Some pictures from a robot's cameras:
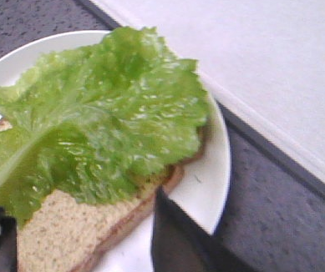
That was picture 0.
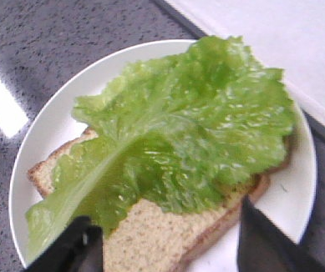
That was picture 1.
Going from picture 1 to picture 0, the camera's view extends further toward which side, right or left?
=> right
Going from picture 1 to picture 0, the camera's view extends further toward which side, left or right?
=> right
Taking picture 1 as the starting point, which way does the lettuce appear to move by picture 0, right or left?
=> left
